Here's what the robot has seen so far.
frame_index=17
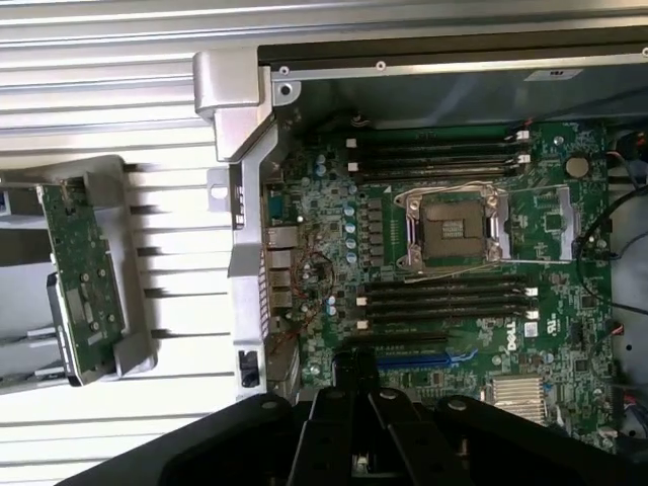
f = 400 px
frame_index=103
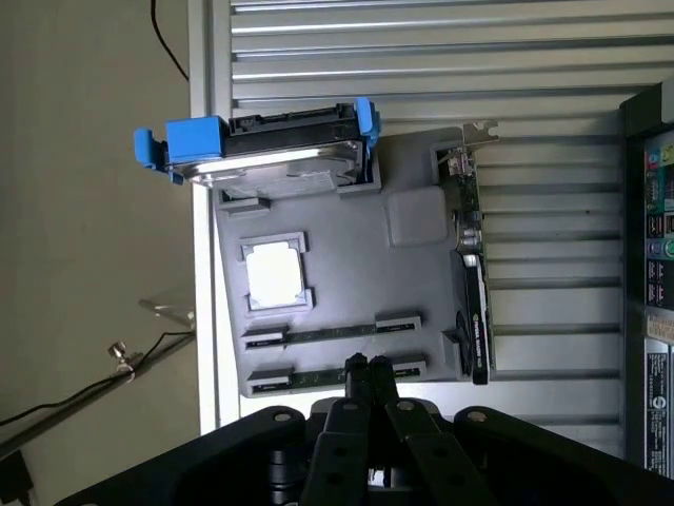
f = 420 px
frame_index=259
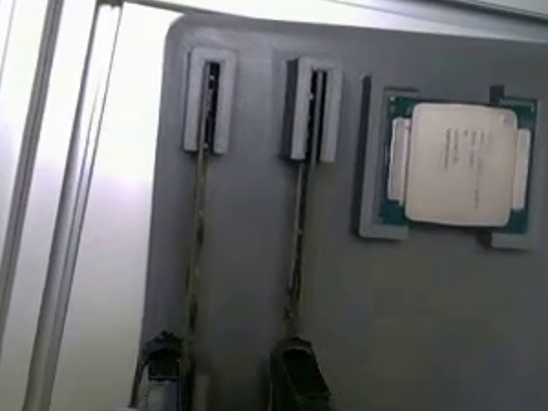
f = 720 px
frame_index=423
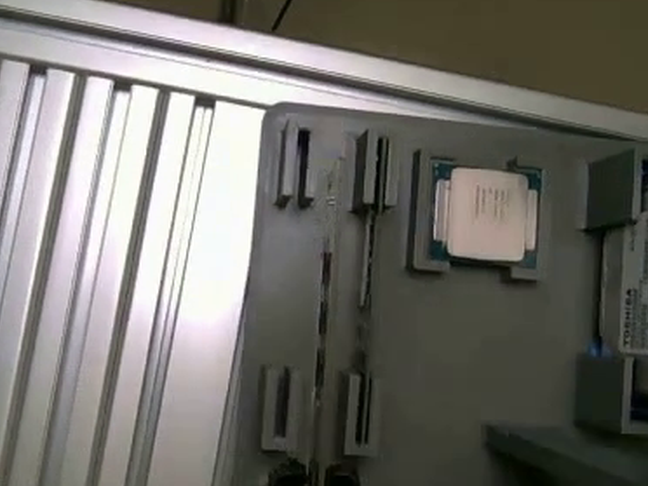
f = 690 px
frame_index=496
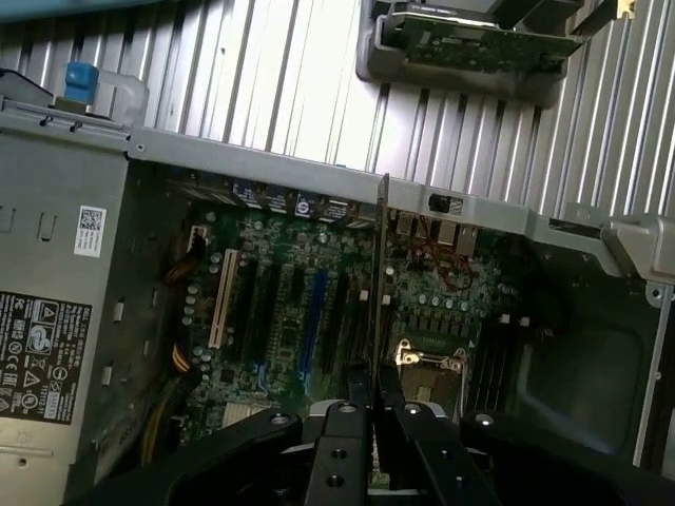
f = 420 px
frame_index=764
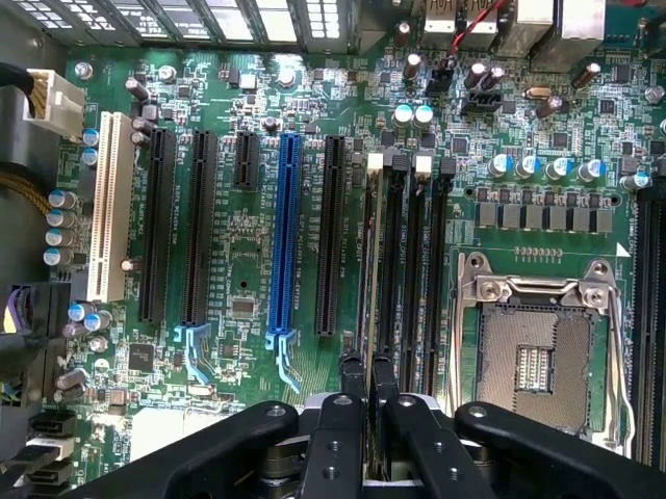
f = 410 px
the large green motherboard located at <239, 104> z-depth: 19.6 centimeters
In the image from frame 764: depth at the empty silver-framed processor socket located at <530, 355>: 18.5 centimeters
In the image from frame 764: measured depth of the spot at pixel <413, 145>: 19.1 centimeters
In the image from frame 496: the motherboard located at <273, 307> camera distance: 37.3 centimeters
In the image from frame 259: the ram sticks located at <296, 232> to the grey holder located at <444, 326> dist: 6.5 centimeters
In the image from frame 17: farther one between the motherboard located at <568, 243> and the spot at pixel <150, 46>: The spot at pixel <150, 46>
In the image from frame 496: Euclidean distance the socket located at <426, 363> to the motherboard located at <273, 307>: 15.2 centimeters
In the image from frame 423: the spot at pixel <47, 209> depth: 31.0 centimeters
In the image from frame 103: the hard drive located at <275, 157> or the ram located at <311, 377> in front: The hard drive
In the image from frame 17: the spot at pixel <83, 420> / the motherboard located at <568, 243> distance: 46.2 centimeters
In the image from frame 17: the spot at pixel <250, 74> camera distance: 20.7 centimeters
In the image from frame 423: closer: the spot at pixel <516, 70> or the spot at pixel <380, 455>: The spot at pixel <380, 455>
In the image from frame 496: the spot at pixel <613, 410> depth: 28.1 centimeters
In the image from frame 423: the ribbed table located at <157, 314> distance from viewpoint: 31.3 centimeters
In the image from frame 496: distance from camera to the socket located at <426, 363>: 39.1 centimeters
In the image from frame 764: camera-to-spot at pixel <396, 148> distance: 19.2 centimeters
